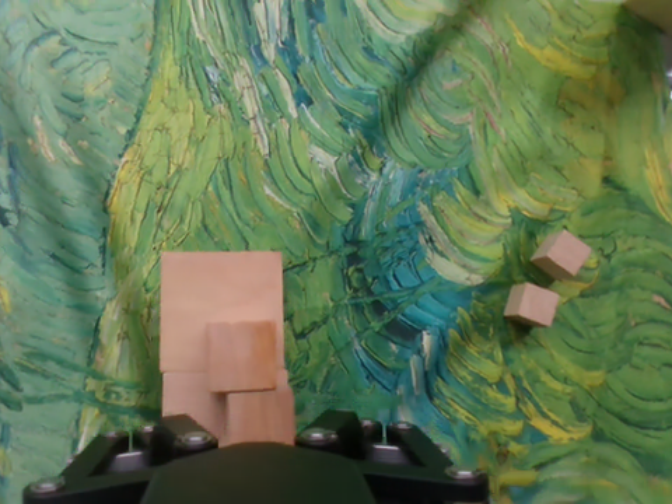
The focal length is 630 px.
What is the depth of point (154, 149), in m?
0.381
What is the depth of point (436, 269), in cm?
38.0
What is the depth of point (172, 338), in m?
0.308
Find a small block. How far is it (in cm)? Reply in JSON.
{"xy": [189, 399], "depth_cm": 30.3}
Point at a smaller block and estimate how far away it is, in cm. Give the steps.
Location: (563, 252)
Opposite edges: (548, 274), (574, 237)
Size in pixels = √((574 - 548)² + (274 - 237)²) = 45 px
Real size ≈ 2.5 cm
Depth = focal length × real size / size in pixels = 630 × 2.5 / 45 = 35.0 cm
